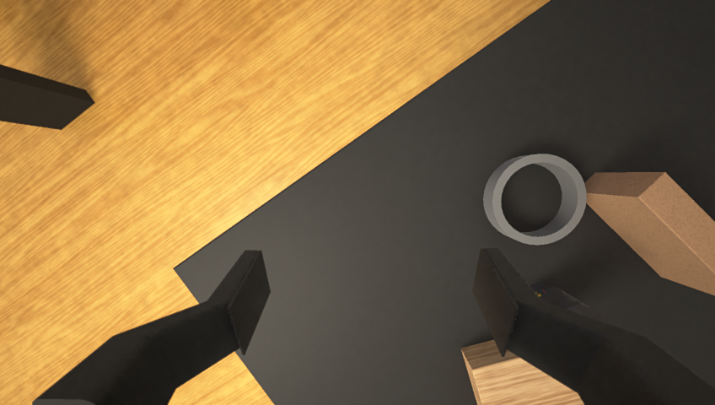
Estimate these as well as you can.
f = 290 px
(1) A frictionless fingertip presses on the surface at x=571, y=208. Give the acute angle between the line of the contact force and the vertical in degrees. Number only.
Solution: 89
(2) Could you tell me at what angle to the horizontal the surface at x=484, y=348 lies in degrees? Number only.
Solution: 90
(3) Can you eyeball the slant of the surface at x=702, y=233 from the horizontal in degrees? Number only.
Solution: 0
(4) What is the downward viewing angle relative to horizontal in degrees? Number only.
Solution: 84
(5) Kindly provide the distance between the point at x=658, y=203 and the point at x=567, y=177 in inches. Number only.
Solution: 2.8
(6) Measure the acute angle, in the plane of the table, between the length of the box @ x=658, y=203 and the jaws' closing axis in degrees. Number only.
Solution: 45
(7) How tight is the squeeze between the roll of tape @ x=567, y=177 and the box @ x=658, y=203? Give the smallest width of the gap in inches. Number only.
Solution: 0.2
